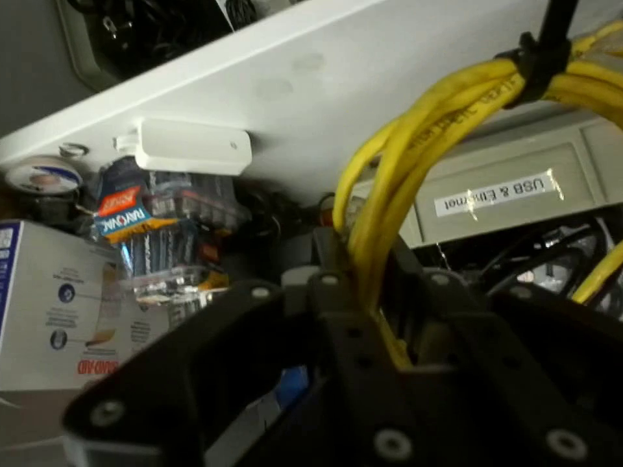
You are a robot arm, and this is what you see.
### Between the bin at pixel column 524, row 159 and pixel column 146, row 128, which is nearer the lens?
pixel column 146, row 128

### Between pixel column 377, row 379 and pixel column 57, row 165, which is nearer the lens?
pixel column 377, row 379

### Between pixel column 130, row 391 and pixel column 183, row 33, which is nearer the lens?
pixel column 130, row 391

### What's the camera's distance to pixel column 44, row 400?
~31.8 centimetres

### Quick one: depth of pixel column 121, row 167?
~31.3 centimetres

